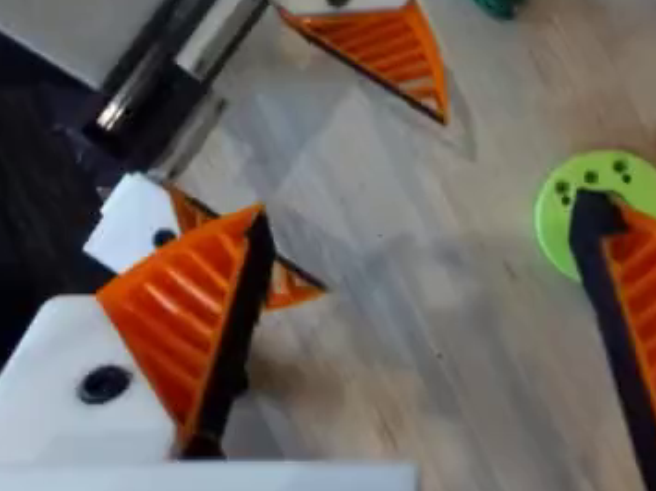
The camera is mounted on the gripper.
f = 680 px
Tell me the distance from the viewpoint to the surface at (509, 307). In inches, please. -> 17.8 inches
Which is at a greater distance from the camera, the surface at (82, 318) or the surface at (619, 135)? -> the surface at (619, 135)
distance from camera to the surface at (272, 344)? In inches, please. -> 19.1 inches
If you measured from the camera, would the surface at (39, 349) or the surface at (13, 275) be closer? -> the surface at (39, 349)
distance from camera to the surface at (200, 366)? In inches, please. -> 5.6 inches
